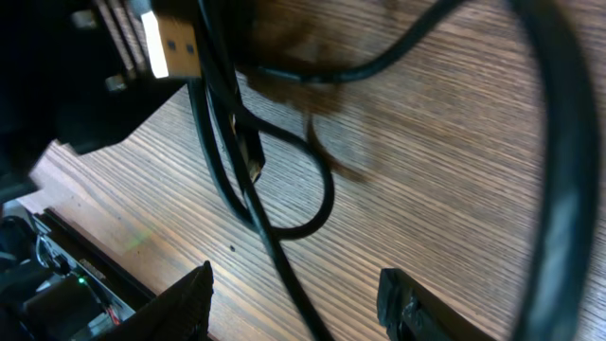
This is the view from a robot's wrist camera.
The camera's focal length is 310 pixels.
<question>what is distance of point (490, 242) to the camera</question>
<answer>127mm</answer>
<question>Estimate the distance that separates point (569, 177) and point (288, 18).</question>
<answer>121mm</answer>
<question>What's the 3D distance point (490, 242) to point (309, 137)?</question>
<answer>91mm</answer>
